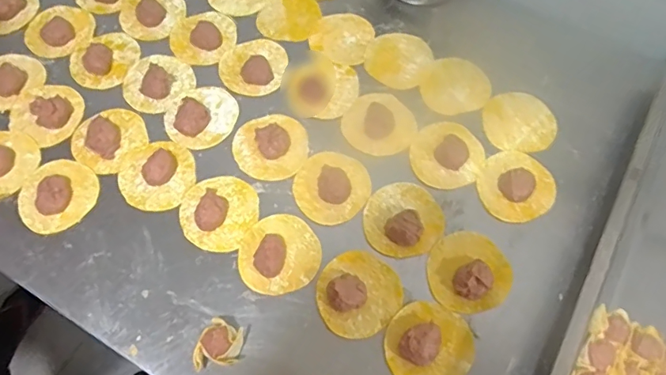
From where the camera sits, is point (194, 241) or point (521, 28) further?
point (521, 28)

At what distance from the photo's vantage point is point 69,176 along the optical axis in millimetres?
530

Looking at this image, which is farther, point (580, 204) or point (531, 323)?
point (580, 204)

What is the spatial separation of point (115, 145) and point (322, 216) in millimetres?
247

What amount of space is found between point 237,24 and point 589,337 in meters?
0.522

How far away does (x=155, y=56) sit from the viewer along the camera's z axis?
0.594 m

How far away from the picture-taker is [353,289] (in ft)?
1.513

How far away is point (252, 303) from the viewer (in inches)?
18.73

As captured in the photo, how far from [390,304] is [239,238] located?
16.6 centimetres

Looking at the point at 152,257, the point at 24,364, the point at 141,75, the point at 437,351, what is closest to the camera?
the point at 437,351

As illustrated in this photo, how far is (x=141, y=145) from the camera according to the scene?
547 millimetres

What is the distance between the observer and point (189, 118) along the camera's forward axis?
21.55 inches

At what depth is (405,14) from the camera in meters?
0.638

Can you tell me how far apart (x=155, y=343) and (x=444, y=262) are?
29.0 cm

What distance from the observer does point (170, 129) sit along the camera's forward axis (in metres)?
0.558

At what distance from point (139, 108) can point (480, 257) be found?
16.42 inches

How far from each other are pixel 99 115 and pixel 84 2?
18.3 centimetres

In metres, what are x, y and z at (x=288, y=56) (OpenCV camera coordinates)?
(-0.055, -0.161, 0.601)

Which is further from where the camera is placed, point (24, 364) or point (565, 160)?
point (24, 364)

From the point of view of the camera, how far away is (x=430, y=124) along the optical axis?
0.547m

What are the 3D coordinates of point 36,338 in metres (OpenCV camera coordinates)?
(-0.721, 0.367, 1.190)

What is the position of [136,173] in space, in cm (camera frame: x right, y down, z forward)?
(-21.5, -1.5, 53.4)

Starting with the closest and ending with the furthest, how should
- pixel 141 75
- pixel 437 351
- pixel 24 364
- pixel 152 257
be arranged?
pixel 437 351 → pixel 152 257 → pixel 141 75 → pixel 24 364
